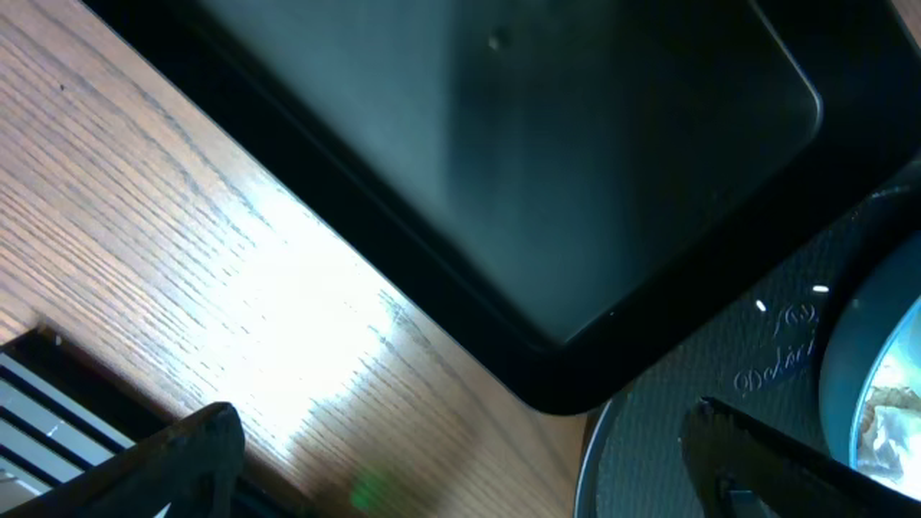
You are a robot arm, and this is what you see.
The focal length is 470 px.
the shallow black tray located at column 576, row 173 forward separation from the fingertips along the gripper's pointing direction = 130 millimeters.
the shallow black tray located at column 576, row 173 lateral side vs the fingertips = Right.
